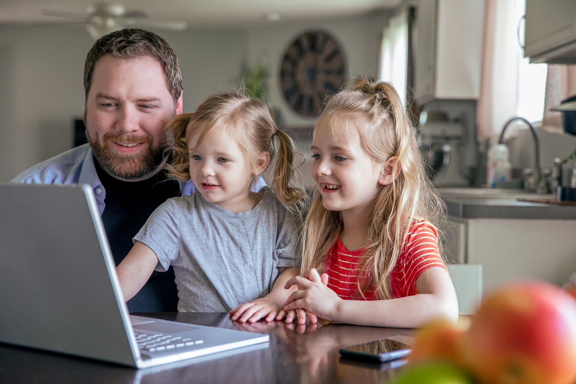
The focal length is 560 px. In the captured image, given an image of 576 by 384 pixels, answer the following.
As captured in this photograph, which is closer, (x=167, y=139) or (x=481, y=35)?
(x=167, y=139)

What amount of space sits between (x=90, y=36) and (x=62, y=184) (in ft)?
24.2

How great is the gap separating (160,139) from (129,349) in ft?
3.26

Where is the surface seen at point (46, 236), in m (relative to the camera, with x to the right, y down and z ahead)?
(-0.26, 0.05, 0.61)

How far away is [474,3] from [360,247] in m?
3.01

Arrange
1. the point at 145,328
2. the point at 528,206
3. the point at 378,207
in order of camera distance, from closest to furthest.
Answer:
the point at 145,328
the point at 378,207
the point at 528,206

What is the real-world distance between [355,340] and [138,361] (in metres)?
0.32

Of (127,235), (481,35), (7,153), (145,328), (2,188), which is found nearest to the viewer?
(2,188)

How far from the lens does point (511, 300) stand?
1.04 ft

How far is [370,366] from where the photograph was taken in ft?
2.15

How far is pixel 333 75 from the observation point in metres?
6.84

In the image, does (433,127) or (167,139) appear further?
(433,127)

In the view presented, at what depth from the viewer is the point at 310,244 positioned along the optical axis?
48.2 inches

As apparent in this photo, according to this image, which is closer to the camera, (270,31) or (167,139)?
(167,139)

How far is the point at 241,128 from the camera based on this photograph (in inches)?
50.2

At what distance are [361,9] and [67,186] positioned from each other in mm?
6281

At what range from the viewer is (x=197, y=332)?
2.60 feet

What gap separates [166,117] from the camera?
155 cm

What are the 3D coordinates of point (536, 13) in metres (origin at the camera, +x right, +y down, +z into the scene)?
(1.06, -0.77, 2.39)

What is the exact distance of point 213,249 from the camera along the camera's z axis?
1.25 meters

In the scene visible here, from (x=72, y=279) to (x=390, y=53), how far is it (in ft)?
18.3

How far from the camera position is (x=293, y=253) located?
4.11 ft

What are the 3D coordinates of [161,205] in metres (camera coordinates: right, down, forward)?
(-0.29, 0.03, 1.27)
